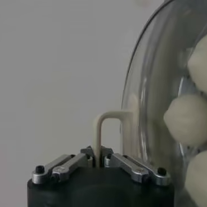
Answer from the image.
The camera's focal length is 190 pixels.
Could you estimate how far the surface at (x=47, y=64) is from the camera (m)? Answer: 0.503 metres
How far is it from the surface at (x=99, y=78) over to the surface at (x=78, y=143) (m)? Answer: 0.191 metres
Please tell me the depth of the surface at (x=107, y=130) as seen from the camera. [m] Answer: 0.521 metres
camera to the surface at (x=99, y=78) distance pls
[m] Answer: 0.526 metres
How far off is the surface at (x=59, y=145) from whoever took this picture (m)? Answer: 0.496 metres
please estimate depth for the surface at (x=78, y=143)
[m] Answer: 0.504 metres
